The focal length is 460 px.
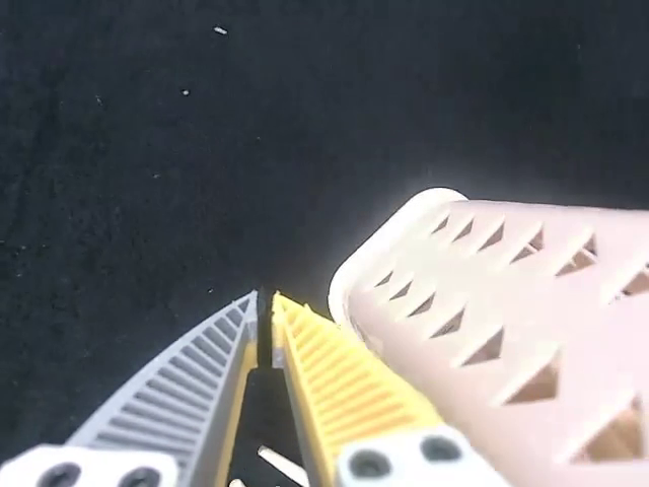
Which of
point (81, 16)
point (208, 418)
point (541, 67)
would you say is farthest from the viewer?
point (541, 67)

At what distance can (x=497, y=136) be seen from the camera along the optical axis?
7.14 inches

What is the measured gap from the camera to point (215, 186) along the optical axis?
0.558 ft

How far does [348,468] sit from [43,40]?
6.37 inches

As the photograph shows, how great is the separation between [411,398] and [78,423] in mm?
147

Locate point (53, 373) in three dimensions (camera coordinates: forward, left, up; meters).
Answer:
(0.174, 0.097, -0.051)

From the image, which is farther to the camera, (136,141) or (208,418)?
(136,141)

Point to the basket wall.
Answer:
(507, 305)

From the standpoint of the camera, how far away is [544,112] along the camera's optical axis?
7.18 inches

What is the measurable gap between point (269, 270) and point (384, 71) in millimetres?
86

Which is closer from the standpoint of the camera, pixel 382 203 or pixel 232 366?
pixel 232 366

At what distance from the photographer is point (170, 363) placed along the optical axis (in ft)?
0.323

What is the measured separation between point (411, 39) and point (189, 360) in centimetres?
13.7

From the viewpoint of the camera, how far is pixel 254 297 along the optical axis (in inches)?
5.16

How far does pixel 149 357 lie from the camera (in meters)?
0.178

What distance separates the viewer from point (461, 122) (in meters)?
0.179

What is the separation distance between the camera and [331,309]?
0.595 feet

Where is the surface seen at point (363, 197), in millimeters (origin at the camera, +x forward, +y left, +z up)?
(179, -20, 16)
